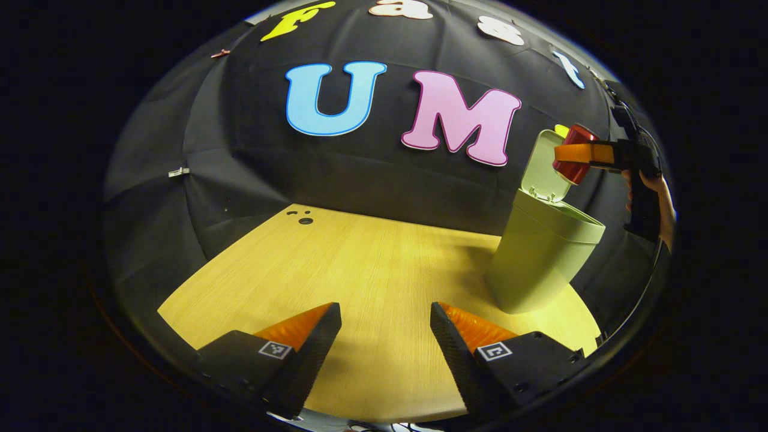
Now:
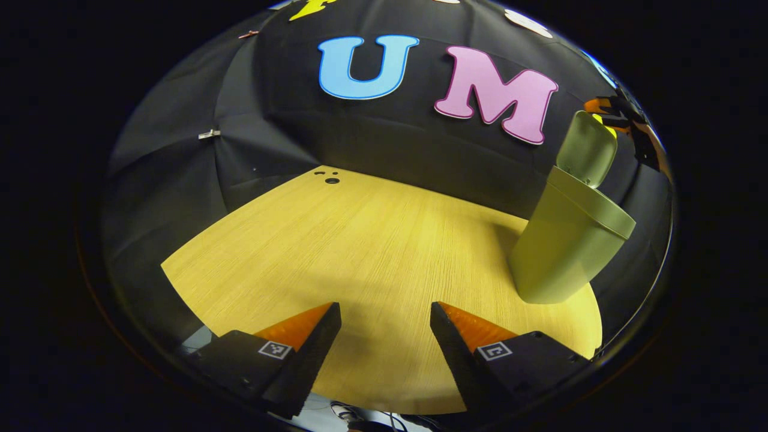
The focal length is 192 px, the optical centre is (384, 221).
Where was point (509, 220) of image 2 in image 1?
[482, 240]
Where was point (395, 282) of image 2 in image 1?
[386, 317]
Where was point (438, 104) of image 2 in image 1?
[405, 137]
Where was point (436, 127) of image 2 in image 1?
[404, 160]
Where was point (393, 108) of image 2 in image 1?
[361, 143]
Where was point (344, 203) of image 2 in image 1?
[322, 243]
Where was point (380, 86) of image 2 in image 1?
[347, 120]
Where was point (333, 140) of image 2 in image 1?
[303, 177]
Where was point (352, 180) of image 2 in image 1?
[326, 219]
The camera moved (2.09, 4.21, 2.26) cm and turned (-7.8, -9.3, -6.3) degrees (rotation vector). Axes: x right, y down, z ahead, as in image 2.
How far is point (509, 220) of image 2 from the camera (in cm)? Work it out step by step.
In image 1: (482, 240)
Lens distortion: too large to triangulate
Estimated depth ~ 62.8 cm
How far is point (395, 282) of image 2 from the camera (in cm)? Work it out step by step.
In image 1: (386, 317)
Lens distortion: too large to triangulate
Estimated depth ~ 34.0 cm
